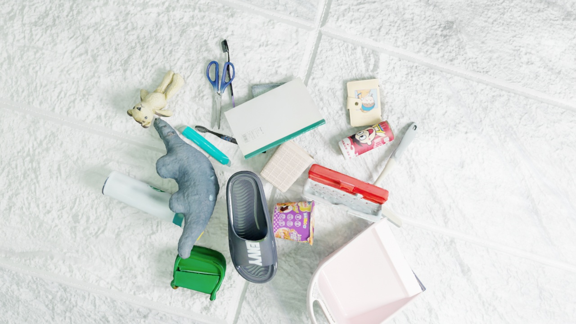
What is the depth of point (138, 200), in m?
0.986
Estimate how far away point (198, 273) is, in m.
1.008
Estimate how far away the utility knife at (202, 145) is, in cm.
104.2
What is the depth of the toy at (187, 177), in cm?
99.2
